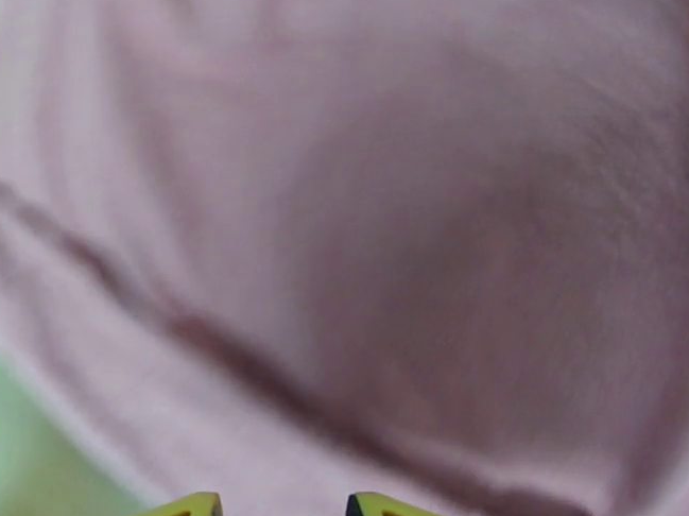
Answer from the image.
Query: What's the fingertip-to-target distance if the target is the cloth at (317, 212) (centimetres)? No need to be exact. Don't use digits.
Result: Seven centimetres
